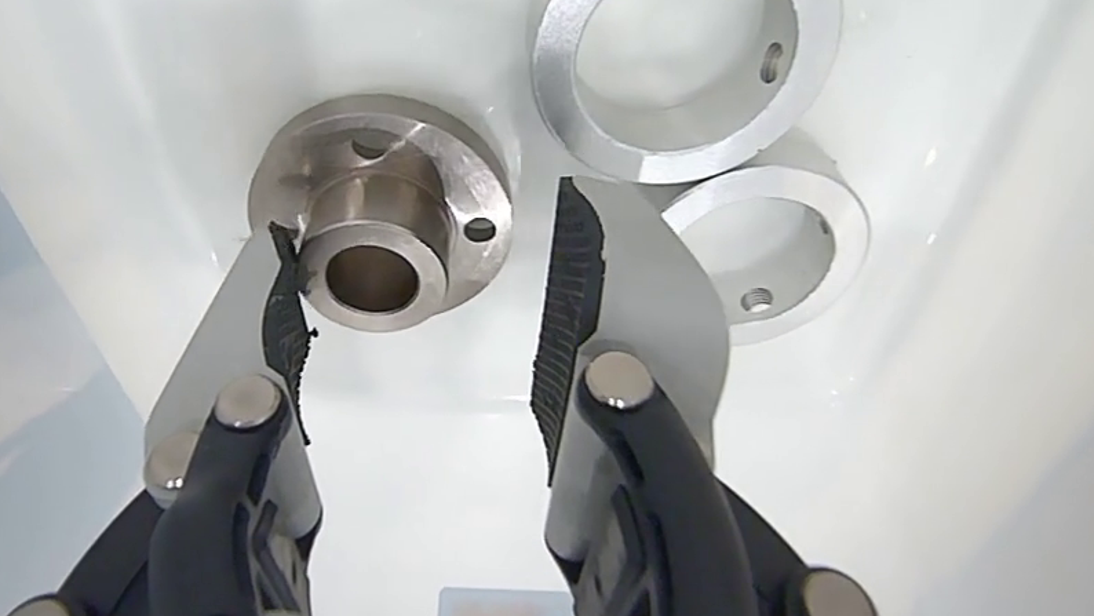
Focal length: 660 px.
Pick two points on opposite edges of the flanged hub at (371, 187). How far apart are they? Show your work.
True size ≈ 4.9 cm
Opposite edges: (311, 108), (461, 304)
Size in pixels = √((461 − 311)² + (304 − 108)²) = 247 px
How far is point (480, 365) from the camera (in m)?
0.181
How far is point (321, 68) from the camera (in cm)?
12.6
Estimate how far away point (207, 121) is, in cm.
13.5
